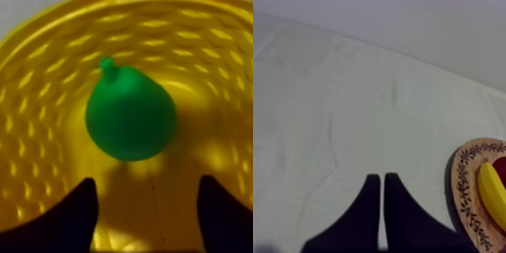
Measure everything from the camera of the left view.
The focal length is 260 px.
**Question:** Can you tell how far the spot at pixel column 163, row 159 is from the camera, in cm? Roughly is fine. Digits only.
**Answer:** 21

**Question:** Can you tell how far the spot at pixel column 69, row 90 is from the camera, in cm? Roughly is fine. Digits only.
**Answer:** 21

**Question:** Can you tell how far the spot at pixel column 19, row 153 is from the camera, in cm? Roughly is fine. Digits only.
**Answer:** 16

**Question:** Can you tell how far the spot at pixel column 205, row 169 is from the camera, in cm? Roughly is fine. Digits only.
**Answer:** 20

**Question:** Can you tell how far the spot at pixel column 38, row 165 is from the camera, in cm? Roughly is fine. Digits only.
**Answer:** 18

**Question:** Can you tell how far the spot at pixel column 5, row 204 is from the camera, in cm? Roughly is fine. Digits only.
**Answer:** 14

